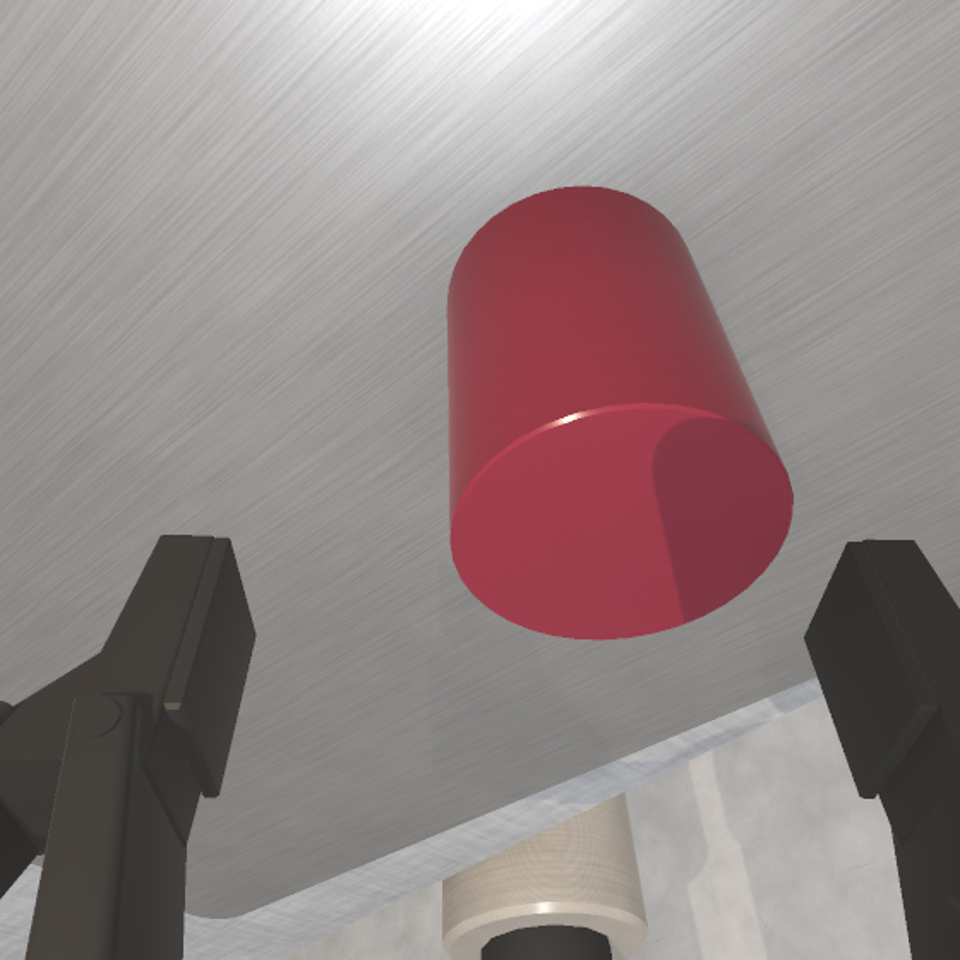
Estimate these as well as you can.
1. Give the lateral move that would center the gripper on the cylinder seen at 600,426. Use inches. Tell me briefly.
0.3 inches right.
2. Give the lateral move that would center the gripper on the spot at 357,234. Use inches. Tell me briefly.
1.2 inches left.
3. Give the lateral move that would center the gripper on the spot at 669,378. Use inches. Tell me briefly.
0.7 inches right.
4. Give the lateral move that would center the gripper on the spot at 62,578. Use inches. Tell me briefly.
4.6 inches left.
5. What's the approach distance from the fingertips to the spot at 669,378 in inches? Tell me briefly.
Approx. 0.4 inches.
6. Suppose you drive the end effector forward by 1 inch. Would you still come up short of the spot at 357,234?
Yep
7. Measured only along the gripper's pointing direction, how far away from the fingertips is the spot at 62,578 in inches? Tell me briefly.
Approx. 2.6 inches.
